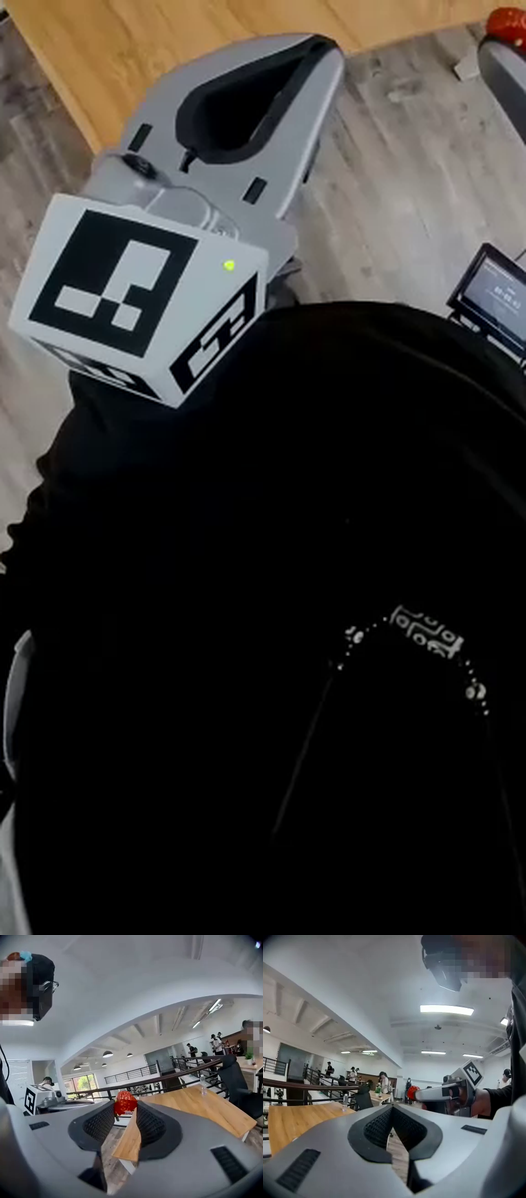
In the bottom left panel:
Operator: For the log: distance between the table located at (192, 1107) and pixel (177, 1074)? Tell me briefly.
Robot: Around 0.61 meters, point to point.
Operator: Which of the table located at (192, 1107) and pixel (62, 1092) is the camera farther from? Answer in a sentence.
Robot: It would be pixel (62, 1092).
Operator: Give me the depth of pixel (180, 1009). Answer in a sentence.
Robot: The camera is 2.94 meters from pixel (180, 1009).
Operator: Pick the nearer of pixel (177, 1074) and pixel (86, 999). Answer in a sentence.
Robot: Pretty sure it's pixel (177, 1074).
